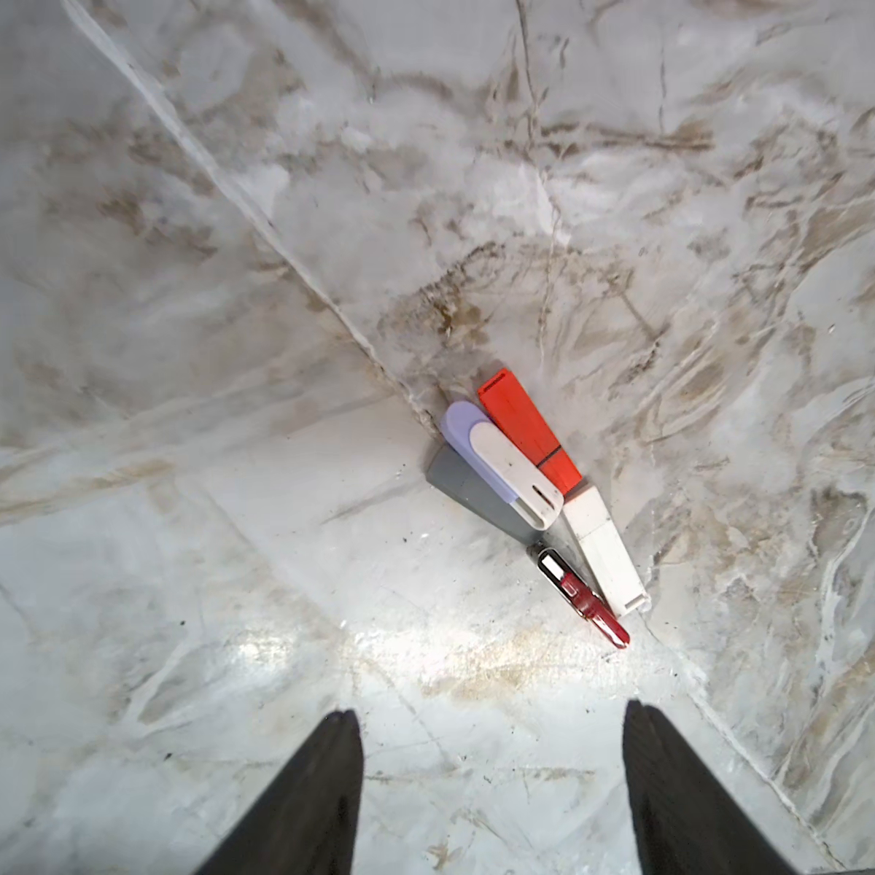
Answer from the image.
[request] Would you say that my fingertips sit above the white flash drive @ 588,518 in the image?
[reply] No.
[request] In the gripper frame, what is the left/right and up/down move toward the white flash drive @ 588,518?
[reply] Move the gripper 3.9 centimetres right and 3.1 centimetres down.
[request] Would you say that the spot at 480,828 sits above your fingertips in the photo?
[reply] No.
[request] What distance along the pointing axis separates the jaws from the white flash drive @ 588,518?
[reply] Approx. 11.3 centimetres.
